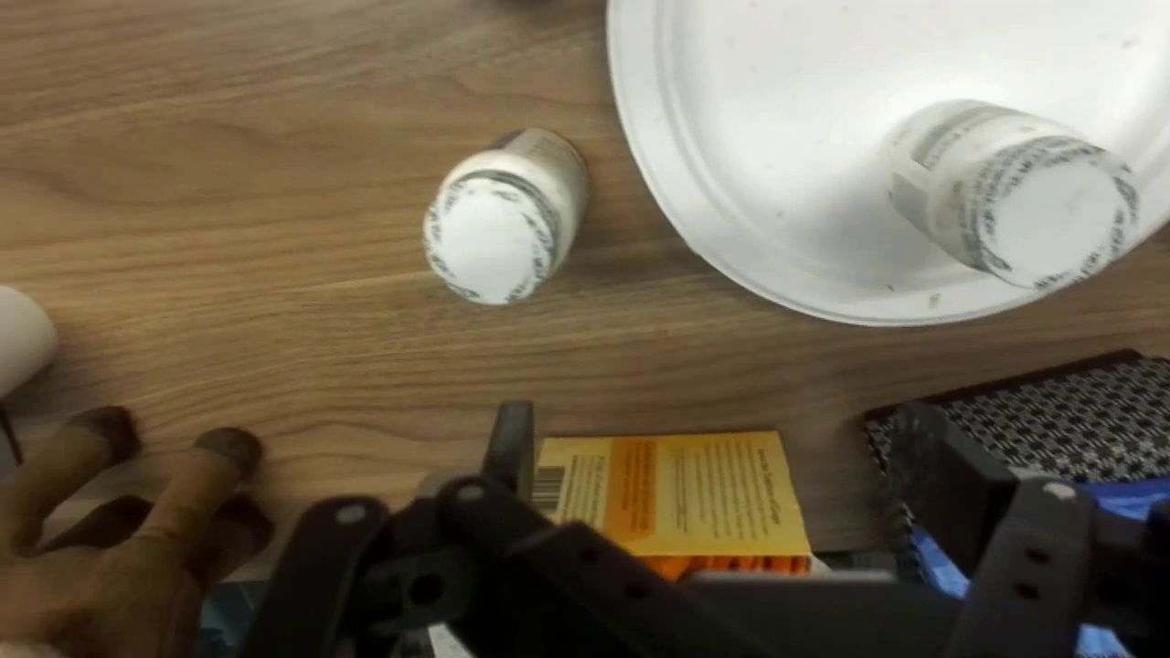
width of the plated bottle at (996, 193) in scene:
1.9 inches
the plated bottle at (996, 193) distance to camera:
7.1 inches
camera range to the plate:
9.7 inches
